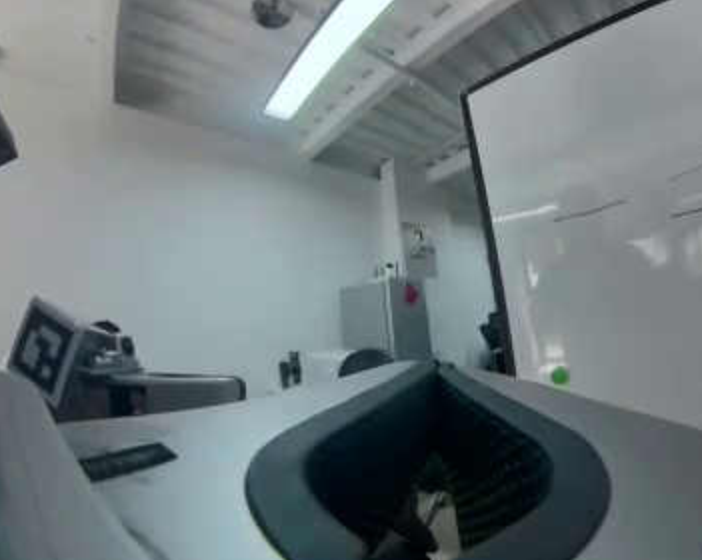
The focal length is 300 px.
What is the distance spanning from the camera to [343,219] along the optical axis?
319.0cm

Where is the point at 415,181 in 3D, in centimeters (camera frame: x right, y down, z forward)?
(75.8, -121.1, 354.8)

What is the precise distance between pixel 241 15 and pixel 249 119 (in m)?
1.124

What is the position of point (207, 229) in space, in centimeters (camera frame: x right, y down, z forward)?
(-118.0, -36.8, 248.0)

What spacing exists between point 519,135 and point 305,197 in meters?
2.663

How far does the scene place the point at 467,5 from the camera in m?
1.249

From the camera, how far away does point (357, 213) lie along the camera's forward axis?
329.8cm

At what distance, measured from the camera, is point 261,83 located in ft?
7.084

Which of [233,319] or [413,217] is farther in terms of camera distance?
[413,217]

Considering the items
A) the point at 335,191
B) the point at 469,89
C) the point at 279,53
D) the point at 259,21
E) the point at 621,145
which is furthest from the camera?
the point at 335,191

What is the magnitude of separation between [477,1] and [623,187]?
1.724 m

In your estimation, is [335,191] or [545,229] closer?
[545,229]

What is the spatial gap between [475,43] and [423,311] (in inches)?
89.98

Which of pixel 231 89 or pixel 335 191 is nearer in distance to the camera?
pixel 231 89

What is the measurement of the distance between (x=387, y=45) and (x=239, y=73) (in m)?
1.174

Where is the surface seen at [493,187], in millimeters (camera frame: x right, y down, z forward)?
(286, -185, 551)

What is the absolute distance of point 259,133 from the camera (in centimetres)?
276.0

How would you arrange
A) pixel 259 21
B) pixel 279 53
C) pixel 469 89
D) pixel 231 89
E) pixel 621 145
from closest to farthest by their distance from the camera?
pixel 621 145 → pixel 469 89 → pixel 259 21 → pixel 279 53 → pixel 231 89

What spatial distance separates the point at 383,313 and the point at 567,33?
8.896ft

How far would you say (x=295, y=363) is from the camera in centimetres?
256.9

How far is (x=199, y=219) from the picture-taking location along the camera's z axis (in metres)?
2.449

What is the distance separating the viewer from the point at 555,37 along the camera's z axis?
143.1 centimetres

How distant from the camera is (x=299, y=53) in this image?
4.630 feet
